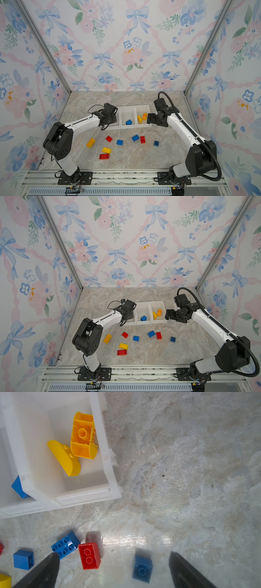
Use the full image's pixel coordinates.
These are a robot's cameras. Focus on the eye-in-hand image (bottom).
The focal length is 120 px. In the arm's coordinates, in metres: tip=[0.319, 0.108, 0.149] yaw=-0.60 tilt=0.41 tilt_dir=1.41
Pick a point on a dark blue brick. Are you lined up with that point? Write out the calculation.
Dark blue brick: at (142, 569)
Spot straight below the gripper: (126, 511)
Offset right in the image ≈ 0.031 m
Offset up in the image ≈ -0.095 m
Image right, in the arm's axes = (cos(yaw), sin(yaw)) = (cos(-0.60), sin(-0.60)) = (0.825, -0.565)
Image up, in the arm's axes = (-sin(yaw), cos(yaw)) = (0.565, 0.825)
Move = offset right × image right + offset up × image up = 0.031 × (0.825, -0.565) + (-0.095) × (0.565, 0.825) = (-0.028, -0.096) m
Goal = tip + move = (0.319, 0.108) + (-0.028, -0.096) = (0.291, 0.012) m
Length of the move = √((-0.028)² + (-0.096)²) = 0.100 m
Lined up (within 0.02 m)? 0.100 ≥ 0.02, so no
